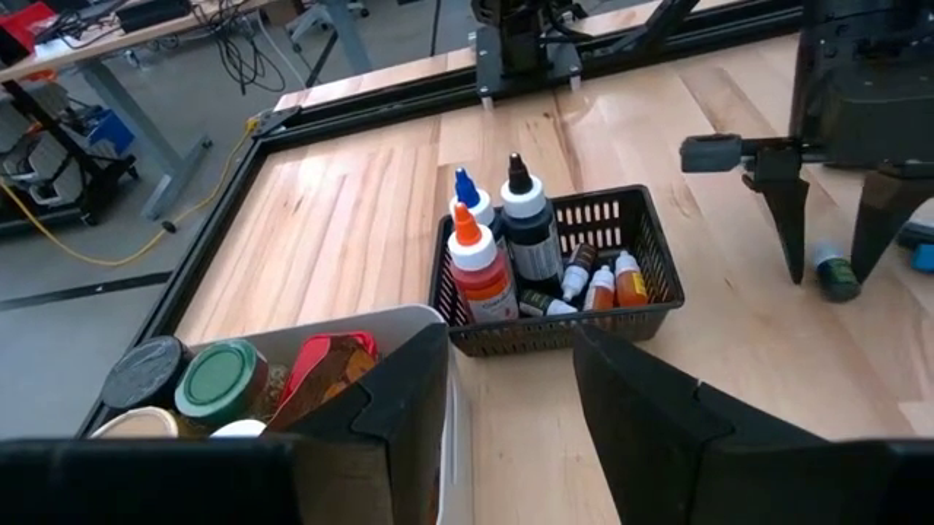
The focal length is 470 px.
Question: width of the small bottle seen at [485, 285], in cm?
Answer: roughly 3cm

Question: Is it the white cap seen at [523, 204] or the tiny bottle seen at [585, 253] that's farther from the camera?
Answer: The tiny bottle, I'd say.

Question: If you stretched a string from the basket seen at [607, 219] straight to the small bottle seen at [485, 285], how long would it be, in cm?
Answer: My estimate is 12cm.

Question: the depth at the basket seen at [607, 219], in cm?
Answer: It's roughly 35cm from the lens.

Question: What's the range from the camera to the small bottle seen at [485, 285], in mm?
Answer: About 289mm from the camera.

